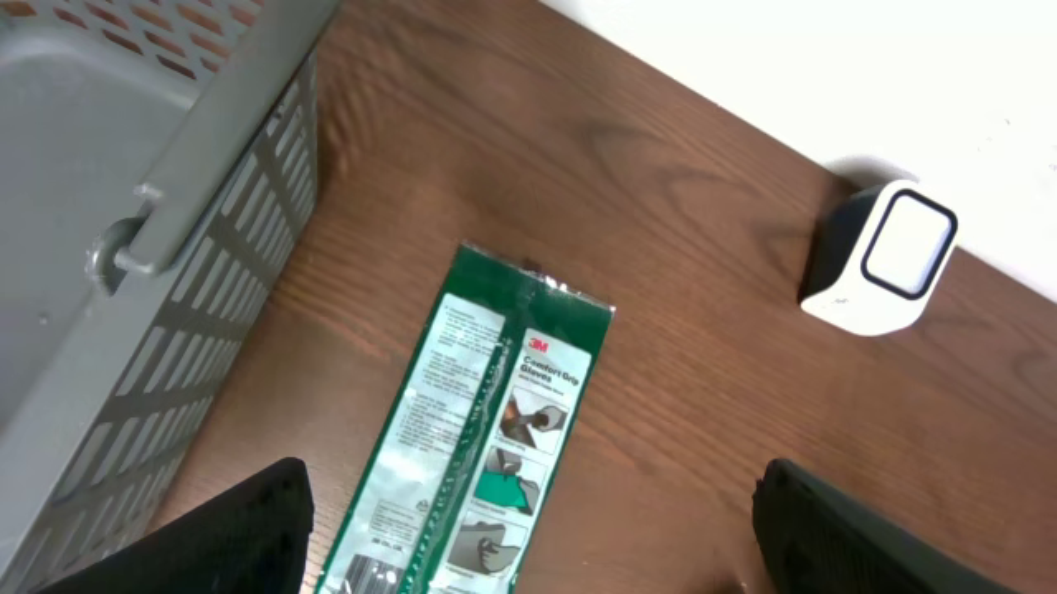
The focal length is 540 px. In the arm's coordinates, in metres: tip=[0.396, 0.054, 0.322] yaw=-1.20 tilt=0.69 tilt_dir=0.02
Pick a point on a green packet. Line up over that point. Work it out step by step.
Green packet: pixel (456, 480)
Spot straight below the gripper: (413, 420)
Offset right in the picture: about 0.034 m
Offset up in the picture: about -0.043 m
Picture right, in the arm's axes = (cos(yaw), sin(yaw)) = (cos(-1.20), sin(-1.20)) = (0.362, -0.932)
Picture up, in the arm's axes = (-sin(yaw), cos(yaw)) = (0.932, 0.362)
Move = offset right * picture right + offset up * picture up = 0.034 * (0.362, -0.932) + (-0.043) * (0.932, 0.362) = (-0.028, -0.047) m
Goal = tip + move = (0.396, 0.054) + (-0.028, -0.047) = (0.368, 0.007) m
Distance to move = sqrt((-0.028)^2 + (-0.047)^2) = 0.055 m
Lined up to begin with (within 0.02 m)? 0.055 >= 0.02, so no
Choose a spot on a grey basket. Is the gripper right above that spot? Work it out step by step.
Grey basket: pixel (159, 88)
Spot straight below the gripper: (413, 420)
Offset right in the picture: about -0.187 m
Offset up in the picture: about 0.229 m
Picture right, in the arm's axes = (cos(yaw), sin(yaw)) = (cos(-1.20), sin(-1.20)) = (0.362, -0.932)
Picture up, in the arm's axes = (-sin(yaw), cos(yaw)) = (0.932, 0.362)
Move = offset right * picture right + offset up * picture up = -0.187 * (0.362, -0.932) + 0.229 * (0.932, 0.362) = (0.146, 0.257) m
Goal = tip + move = (0.396, 0.054) + (0.146, 0.257) = (0.542, 0.311) m
Distance to move = sqrt(0.146^2 + 0.257^2) = 0.296 m
Lined up (within 0.02 m)? 0.296 >= 0.02, so no
